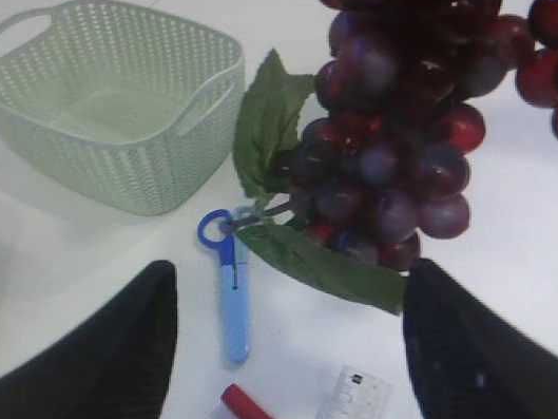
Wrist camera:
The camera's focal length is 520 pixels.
The along-axis distance from the fingertips to the ruler at (x=357, y=402) works out to 0.128 m.
For the TCP to aim directly at the ruler at (x=357, y=402), the required in-plane correction is 0.040 m to the right and 0.165 m down.
